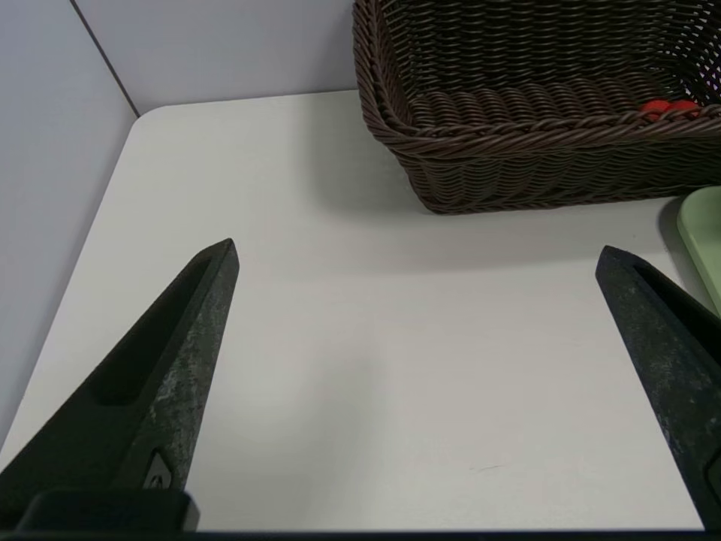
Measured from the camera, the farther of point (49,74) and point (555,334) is point (49,74).
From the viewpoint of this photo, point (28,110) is 33.4 centimetres away.
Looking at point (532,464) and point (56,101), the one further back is point (56,101).
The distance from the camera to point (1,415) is 29.6 centimetres.
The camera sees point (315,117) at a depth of 43.1 centimetres.
